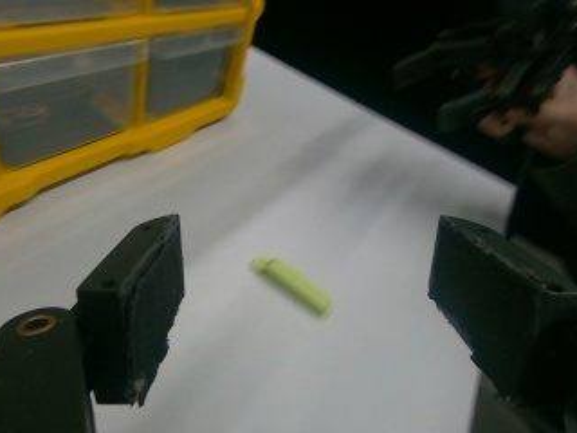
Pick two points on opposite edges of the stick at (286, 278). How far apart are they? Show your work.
Actual size ≈ 6.7 cm
Edges: (258, 258), (329, 308)
Size in the image = √((329 - 258)² + (308 - 258)²) = 87 px
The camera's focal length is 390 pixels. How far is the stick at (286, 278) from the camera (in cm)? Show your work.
Distance from the camera = focal length × actual size / size in the image = 390 × 6.7 / 87 = 30.0 cm
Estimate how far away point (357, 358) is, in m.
0.275
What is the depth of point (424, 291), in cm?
34.2
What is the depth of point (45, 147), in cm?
28.2
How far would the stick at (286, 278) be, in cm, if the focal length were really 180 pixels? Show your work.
Distance from the camera = focal length × actual size / size in the image = 180 × 6.7 / 87 = 13.9 cm
